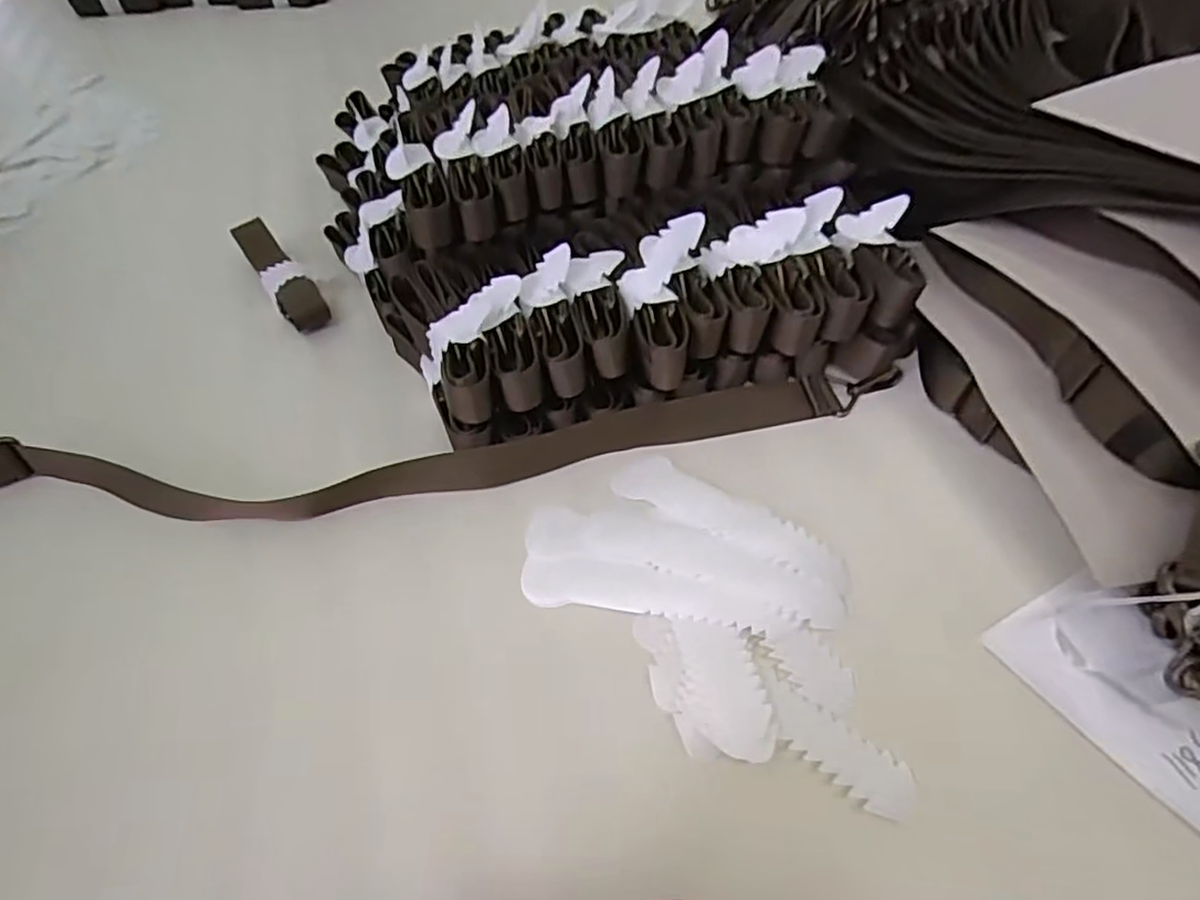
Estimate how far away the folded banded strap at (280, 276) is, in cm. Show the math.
Edge pixels: (248, 220), (319, 331)
Physical size ≈ 13.8 cm
Size in pixels = √((319 − 248)² + (331 − 220)²) = 132 px
Focal length ≈ 670 px
Distance = focal length × physical size / size in pixels = 670 × 13.8 / 132 = 70.0 cm
